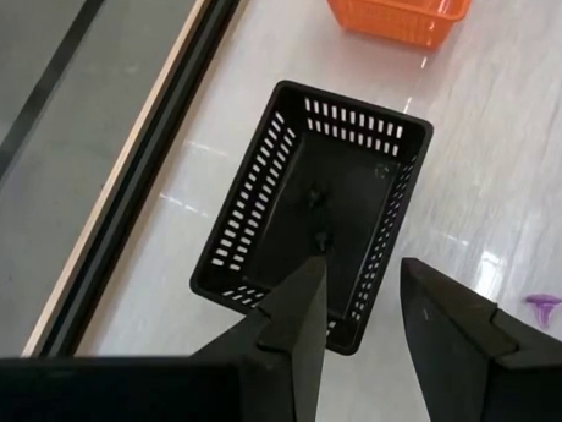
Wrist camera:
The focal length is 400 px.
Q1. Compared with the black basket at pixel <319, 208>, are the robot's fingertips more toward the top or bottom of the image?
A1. Bottom.

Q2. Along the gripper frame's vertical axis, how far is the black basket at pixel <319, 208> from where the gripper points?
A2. Down 5.0 centimetres.

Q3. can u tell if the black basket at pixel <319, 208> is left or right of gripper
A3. Left!

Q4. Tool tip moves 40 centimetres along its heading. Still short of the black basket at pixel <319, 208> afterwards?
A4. No.

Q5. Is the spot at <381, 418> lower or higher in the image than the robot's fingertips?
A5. Lower.

